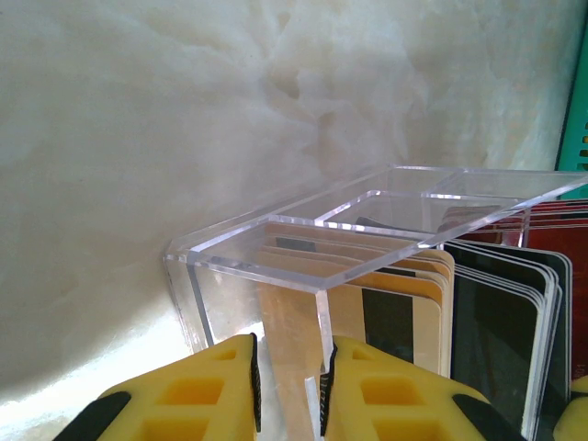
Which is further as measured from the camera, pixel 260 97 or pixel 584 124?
pixel 584 124

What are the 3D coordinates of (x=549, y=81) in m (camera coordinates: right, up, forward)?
(0.190, 0.103, 0.260)

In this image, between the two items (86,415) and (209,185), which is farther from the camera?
(209,185)

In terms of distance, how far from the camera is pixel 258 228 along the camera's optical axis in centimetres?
11.0

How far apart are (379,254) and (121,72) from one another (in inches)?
2.89

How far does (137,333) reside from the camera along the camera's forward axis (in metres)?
0.10

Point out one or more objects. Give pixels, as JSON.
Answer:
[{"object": "clear box", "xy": [367, 220]}]

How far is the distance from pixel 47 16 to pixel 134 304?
0.07m

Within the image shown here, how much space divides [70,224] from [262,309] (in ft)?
0.18

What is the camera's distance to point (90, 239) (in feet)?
0.29

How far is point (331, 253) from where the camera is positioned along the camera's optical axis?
89 mm

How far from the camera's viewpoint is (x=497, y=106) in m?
0.21

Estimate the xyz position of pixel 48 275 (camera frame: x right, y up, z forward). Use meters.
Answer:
(-0.056, -0.012, 0.083)

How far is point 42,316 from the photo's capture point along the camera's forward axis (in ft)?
0.28

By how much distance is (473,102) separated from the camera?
194 millimetres

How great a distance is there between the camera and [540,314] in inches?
3.35

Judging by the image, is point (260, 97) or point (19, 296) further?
point (260, 97)

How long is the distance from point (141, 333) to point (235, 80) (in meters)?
0.08
